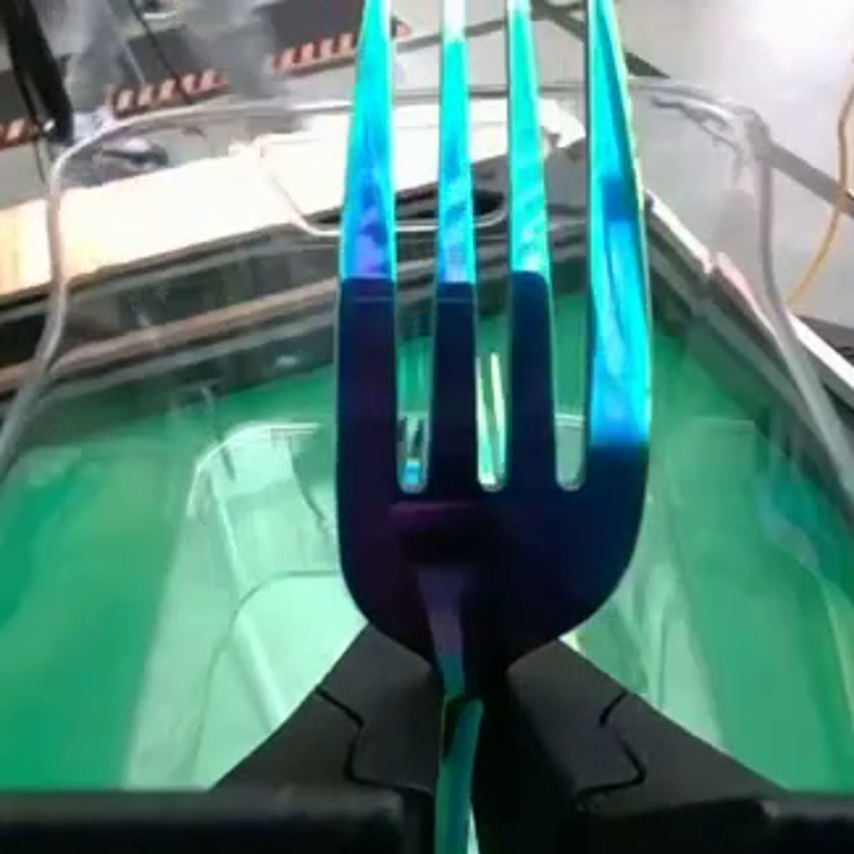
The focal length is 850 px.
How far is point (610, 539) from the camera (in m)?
0.074
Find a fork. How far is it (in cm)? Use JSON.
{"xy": [479, 566], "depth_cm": 7.6}
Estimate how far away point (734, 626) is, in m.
0.229
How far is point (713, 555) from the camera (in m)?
0.244
